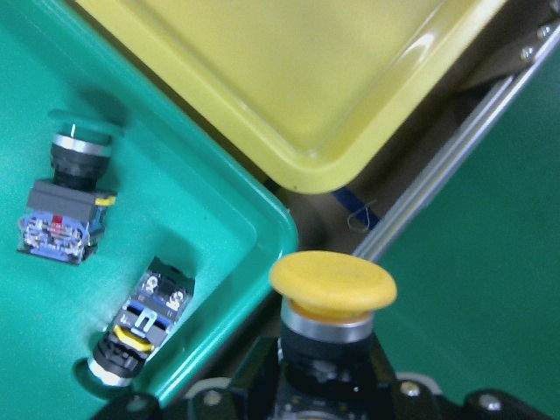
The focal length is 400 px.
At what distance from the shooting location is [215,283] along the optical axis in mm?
258

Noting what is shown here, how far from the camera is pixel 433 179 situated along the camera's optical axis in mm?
207

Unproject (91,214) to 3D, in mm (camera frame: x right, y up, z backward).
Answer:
(-104, -4, -216)

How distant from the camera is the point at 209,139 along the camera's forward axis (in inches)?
8.87

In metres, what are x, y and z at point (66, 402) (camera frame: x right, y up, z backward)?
(-0.137, -0.121, -0.250)

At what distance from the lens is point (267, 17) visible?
0.802 feet

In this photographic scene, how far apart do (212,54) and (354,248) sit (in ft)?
0.496

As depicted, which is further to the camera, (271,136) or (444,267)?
(271,136)

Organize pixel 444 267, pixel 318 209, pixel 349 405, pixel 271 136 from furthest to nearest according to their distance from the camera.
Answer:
pixel 318 209 > pixel 271 136 > pixel 444 267 > pixel 349 405

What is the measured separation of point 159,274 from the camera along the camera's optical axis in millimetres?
225

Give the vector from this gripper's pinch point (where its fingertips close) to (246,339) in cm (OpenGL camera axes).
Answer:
(-3.6, -2.6, -10.5)

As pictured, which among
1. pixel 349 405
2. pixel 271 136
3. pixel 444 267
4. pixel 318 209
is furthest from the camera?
pixel 318 209

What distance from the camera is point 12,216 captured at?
0.237 metres

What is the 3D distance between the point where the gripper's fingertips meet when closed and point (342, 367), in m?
0.038

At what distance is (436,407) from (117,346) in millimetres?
183

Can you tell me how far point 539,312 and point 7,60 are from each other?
1.069 feet

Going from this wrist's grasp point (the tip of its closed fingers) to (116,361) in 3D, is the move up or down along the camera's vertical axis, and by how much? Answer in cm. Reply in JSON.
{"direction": "down", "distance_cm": 2.5}

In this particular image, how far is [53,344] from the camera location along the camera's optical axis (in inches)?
9.69

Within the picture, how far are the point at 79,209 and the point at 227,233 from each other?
0.085m

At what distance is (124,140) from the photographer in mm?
240

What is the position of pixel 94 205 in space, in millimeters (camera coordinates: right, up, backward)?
(-102, 1, -218)

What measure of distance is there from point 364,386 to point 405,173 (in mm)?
177

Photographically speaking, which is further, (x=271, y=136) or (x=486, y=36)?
(x=486, y=36)

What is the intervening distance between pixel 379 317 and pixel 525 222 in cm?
9.2

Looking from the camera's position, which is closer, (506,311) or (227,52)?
(506,311)

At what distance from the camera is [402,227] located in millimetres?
200

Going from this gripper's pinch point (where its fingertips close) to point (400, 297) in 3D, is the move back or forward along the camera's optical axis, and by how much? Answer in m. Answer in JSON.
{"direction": "forward", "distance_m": 0.047}
